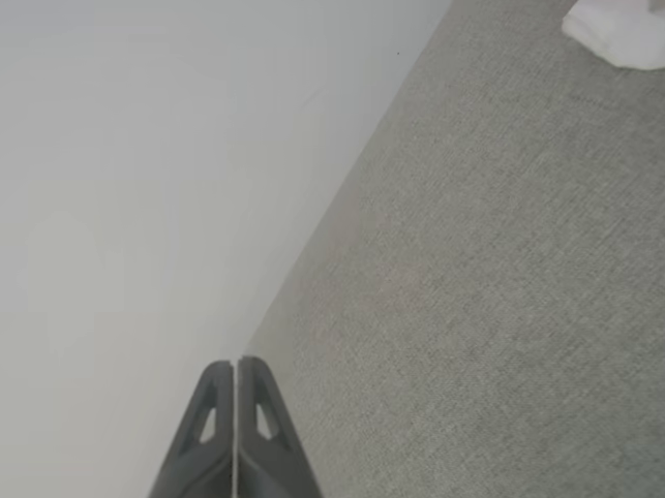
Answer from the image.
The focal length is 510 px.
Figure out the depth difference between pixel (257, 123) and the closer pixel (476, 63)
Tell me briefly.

Looks like 9.0 inches.

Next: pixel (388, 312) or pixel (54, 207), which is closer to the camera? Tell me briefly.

Pixel (388, 312) is closer to the camera.

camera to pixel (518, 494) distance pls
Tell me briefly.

Maybe 7.2 inches.

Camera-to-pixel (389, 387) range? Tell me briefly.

I'd estimate 10.0 inches.

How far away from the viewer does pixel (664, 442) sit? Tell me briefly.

Maybe 6.1 inches.

